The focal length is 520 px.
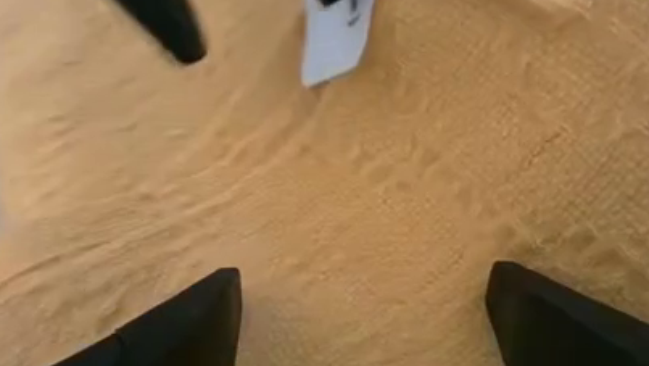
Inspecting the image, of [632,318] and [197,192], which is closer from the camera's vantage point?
[632,318]

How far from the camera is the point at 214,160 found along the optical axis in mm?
154

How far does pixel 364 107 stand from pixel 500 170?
0.039m

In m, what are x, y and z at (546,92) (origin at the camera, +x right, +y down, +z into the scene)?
(0.051, -0.021, 0.120)

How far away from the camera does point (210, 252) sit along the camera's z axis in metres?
0.146

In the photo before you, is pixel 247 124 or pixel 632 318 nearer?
pixel 632 318

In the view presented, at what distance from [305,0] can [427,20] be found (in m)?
0.036

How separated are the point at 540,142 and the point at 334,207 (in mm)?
52

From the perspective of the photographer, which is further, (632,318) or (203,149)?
(203,149)

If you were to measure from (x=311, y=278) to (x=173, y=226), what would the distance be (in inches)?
1.90

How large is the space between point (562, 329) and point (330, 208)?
67 mm

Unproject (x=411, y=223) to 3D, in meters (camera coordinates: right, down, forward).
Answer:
(0.021, 0.010, 0.126)

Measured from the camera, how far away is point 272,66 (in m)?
0.152

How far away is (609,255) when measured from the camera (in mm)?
108

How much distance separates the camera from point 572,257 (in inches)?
4.37

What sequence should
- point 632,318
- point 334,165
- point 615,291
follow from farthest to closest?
point 334,165 > point 615,291 > point 632,318

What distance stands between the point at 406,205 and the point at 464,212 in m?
0.014

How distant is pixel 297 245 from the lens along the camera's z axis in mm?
135

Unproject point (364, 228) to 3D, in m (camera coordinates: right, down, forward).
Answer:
(0.010, 0.011, 0.130)

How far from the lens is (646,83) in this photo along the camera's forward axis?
0.110m

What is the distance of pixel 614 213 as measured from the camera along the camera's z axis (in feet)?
0.357

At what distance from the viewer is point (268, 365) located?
131 mm

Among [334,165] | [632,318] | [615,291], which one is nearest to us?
[632,318]
